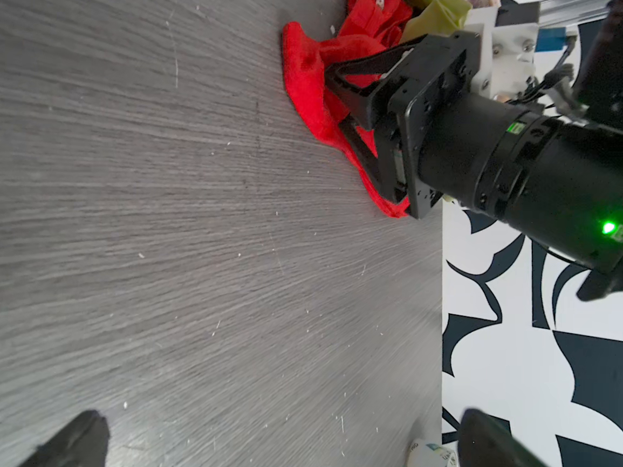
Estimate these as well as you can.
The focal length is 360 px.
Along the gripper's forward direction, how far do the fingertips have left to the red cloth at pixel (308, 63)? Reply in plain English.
The red cloth at pixel (308, 63) lies ahead of the gripper tips, along the gripper axis, by 21.3 cm.
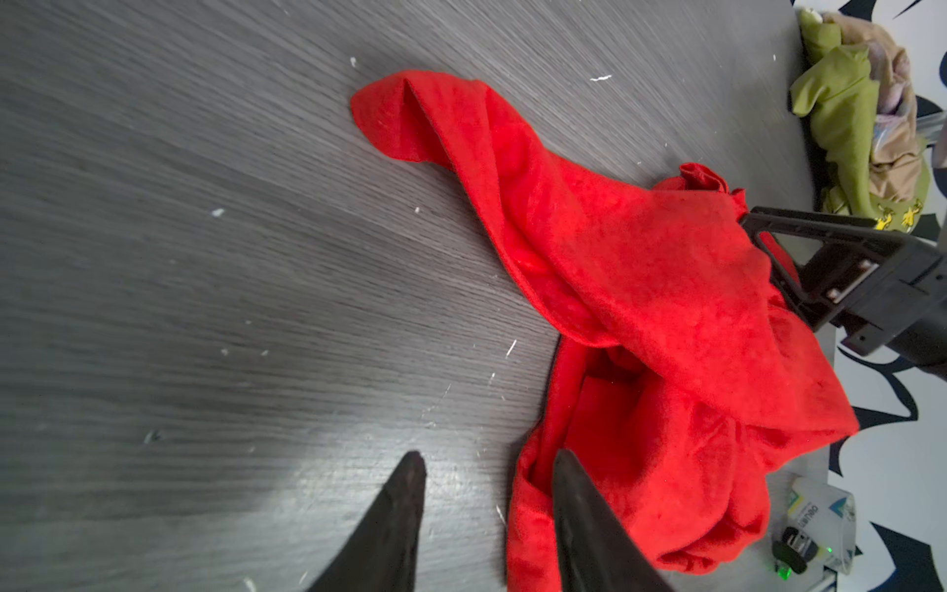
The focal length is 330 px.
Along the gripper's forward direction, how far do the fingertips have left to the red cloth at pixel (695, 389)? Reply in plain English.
The red cloth at pixel (695, 389) lies ahead of the gripper tips, along the gripper axis, by 5.7 cm.
